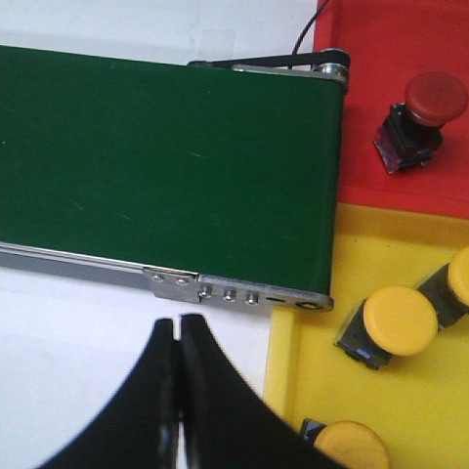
With the red button at pixel (436,97) as the reference, the orange-yellow cap at pixel (347,442) lies to the left in the picture.
The yellow tray at pixel (427,403) is placed, relative to the orange-yellow cap at pixel (347,442), to the right in this shot.
With respect to the fingertips, the yellow button at pixel (399,315) shows up on the right side of the frame.
To bring the red tray at pixel (397,39) to the horizontal middle of the image, push it to the left.
Pushing the red tray at pixel (397,39) to the yellow button at pixel (399,315) moves it, in depth from the camera, closer
Distance to the camera of the red tray at pixel (397,39), compared with the orange-yellow cap at pixel (347,442): farther.
